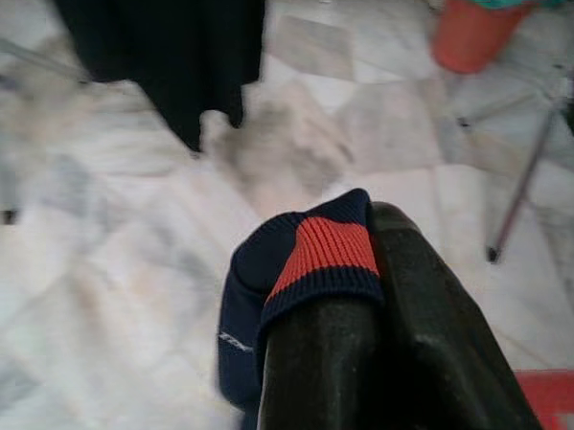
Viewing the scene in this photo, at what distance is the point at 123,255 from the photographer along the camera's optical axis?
0.832 metres

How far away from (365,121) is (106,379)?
0.850 m

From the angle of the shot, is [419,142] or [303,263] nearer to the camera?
[303,263]

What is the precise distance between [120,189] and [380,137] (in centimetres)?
66.4

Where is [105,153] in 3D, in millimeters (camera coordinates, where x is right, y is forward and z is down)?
(-438, 944, -148)

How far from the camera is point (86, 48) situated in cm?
50.3

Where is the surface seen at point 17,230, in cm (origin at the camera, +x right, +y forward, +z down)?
(-58.4, 84.7, 3.3)

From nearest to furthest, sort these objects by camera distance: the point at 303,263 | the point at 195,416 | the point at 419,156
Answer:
the point at 303,263
the point at 195,416
the point at 419,156

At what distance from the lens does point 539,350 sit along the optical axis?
795 mm

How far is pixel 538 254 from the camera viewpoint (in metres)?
0.889

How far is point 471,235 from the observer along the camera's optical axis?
0.899 meters

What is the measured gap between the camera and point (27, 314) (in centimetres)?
77.4

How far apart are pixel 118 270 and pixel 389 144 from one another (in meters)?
0.722

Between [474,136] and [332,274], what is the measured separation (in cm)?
113.9

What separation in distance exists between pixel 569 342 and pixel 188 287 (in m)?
0.804

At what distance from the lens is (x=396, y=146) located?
1.019m

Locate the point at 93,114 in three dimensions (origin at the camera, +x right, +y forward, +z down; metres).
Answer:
(-0.497, 1.000, -0.258)

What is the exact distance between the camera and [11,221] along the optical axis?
2.797 feet

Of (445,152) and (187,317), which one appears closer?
(187,317)

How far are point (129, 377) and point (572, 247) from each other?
1.003 m

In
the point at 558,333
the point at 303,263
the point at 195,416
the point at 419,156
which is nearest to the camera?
the point at 303,263

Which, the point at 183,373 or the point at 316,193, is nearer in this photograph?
the point at 183,373
